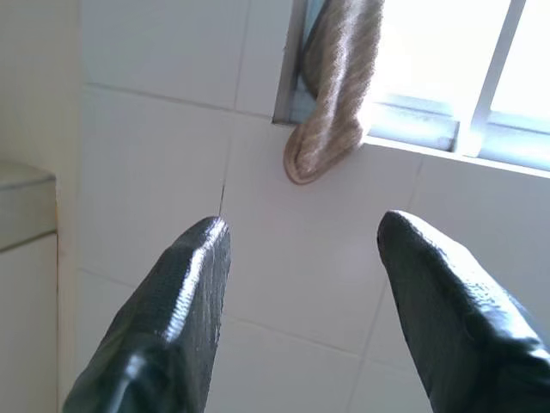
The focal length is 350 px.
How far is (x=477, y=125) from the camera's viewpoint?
15.86 inches

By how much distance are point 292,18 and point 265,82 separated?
0.218 feet

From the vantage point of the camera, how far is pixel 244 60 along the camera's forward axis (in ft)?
1.16

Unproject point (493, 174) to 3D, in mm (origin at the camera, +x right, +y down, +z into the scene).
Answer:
(210, -27, 332)

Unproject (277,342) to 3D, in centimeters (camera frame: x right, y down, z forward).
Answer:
(0.2, 16.9, 41.8)

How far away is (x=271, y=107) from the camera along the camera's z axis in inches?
14.05

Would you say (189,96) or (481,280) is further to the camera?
(189,96)

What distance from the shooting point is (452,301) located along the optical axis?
0.06m

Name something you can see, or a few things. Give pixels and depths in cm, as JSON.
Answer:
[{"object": "towel", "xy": [336, 81], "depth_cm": 33.6}]

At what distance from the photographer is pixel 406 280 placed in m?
0.08

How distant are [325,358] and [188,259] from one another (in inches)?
15.13

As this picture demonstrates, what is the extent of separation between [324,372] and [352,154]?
10.22 inches

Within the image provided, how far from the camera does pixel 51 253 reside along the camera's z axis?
1.454 feet

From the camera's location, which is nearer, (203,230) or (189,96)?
(203,230)

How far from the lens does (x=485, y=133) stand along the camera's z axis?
1.322ft

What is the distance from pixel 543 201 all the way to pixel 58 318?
23.71 inches

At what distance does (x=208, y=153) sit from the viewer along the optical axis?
386 mm
